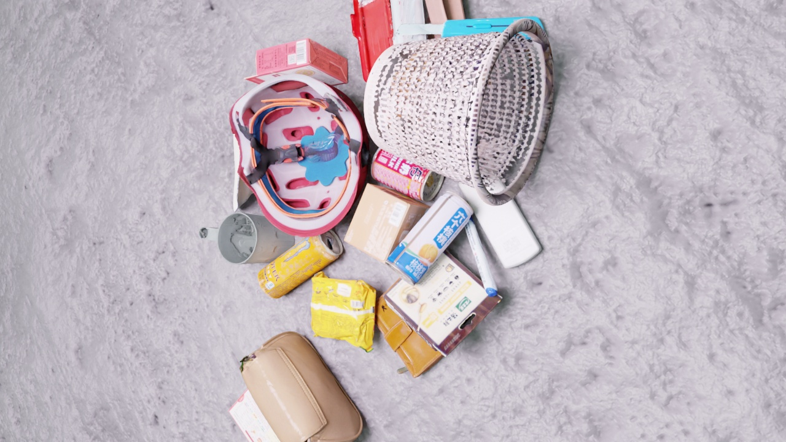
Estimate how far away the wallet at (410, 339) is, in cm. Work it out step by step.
Edge pixels: (376, 304), (436, 363)
Actual span ≈ 12.6 cm
Span in pixels = sqrt((436 - 376)^2 + (363 - 304)^2) = 84 px
Focal length ≈ 560 px
Distance = focal length * actual span / span in pixels = 560 * 12.6 / 84 = 84.0 cm
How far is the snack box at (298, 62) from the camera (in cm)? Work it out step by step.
Edge pixels: (245, 78), (348, 80)
Actual span ≈ 16.6 cm
Span in pixels = sqrt((348 - 245)^2 + (80 - 78)^2) = 103 px
Distance = focal length * actual span / span in pixels = 560 * 16.6 / 103 = 90.3 cm
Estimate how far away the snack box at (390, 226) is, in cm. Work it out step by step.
Edge pixels: (400, 193), (372, 257)
Actual span ≈ 10.4 cm
Span in pixels = sqrt((400 - 372)^2 + (257 - 193)^2) = 70 px
Distance = focal length * actual span / span in pixels = 560 * 10.4 / 70 = 83.2 cm
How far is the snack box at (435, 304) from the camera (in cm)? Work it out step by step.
Edge pixels: (398, 279), (462, 340)
Actual span ≈ 12.5 cm
Span in pixels = sqrt((462 - 398)^2 + (340 - 279)^2) = 88 px
Distance = focal length * actual span / span in pixels = 560 * 12.5 / 88 = 79.5 cm
